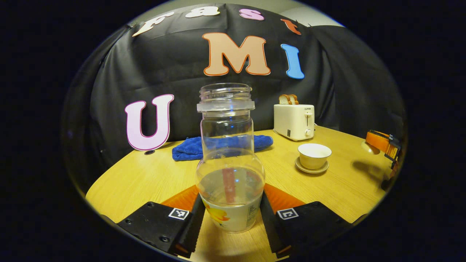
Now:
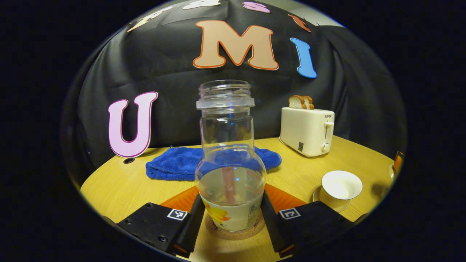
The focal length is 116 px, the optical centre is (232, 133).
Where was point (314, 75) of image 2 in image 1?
[302, 76]
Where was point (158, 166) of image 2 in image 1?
[183, 149]
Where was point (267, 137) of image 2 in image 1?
[264, 129]
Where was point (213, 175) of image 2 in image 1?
moved
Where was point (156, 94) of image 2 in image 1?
[172, 96]
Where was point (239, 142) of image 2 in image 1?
moved
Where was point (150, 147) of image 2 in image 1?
[168, 140]
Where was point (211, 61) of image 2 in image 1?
[217, 70]
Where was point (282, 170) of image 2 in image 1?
[274, 149]
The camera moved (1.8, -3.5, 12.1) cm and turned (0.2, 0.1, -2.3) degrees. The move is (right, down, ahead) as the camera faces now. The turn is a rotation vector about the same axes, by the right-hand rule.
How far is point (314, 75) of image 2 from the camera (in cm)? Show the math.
Same point in image 1: (302, 76)
Lens distortion: too large to triangulate
Estimated depth ≈ 41.5 cm
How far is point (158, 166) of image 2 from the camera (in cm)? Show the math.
Same point in image 1: (183, 149)
Lens distortion: too large to triangulate
Estimated depth ≈ 22.6 cm
